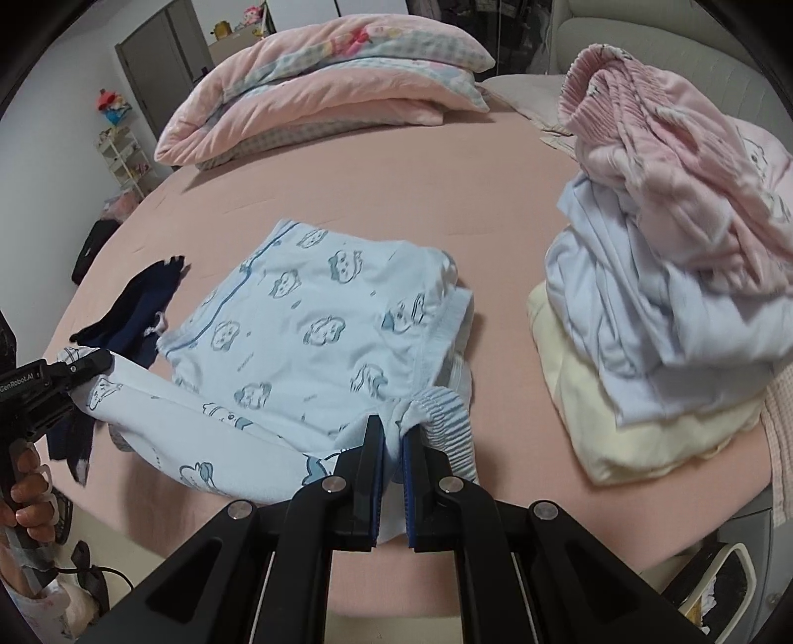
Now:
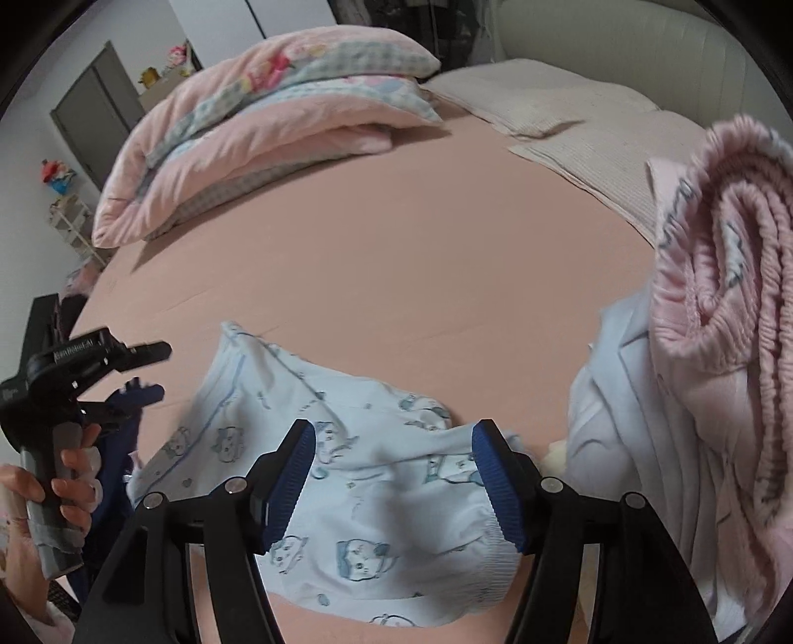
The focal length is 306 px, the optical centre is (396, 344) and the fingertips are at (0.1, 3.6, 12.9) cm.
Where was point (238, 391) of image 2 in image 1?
[284, 257]
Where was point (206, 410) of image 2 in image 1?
[247, 273]
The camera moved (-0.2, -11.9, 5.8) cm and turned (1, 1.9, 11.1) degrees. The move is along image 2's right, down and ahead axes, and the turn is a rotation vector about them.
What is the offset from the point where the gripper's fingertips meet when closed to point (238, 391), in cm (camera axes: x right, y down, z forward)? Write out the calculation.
Match in image 1: (284, 257)
Lens distortion: too large to triangulate
Estimated depth ≈ 28.0 cm
Right of the camera ≈ -16.1 cm
Down from the camera ≈ 4.8 cm
From the fingertips = (right, down, depth) - fingertips = (-16.1, 4.8, 28.0) - (0.1, 3.6, 12.9) = (-16.2, 1.2, 15.1) cm
Would the fingertips close on that exact spot? no
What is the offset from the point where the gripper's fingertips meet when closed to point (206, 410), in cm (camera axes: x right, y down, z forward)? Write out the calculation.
Match in image 1: (247, 273)
Lens distortion: too large to triangulate
Estimated depth ≈ 27.9 cm
Right of the camera ≈ -20.5 cm
Down from the camera ≈ 7.2 cm
From the fingertips = (right, down, depth) - fingertips = (-20.5, 7.2, 27.9) - (0.1, 3.6, 12.9) = (-20.6, 3.6, 15.0) cm
Would the fingertips close on that exact spot? no
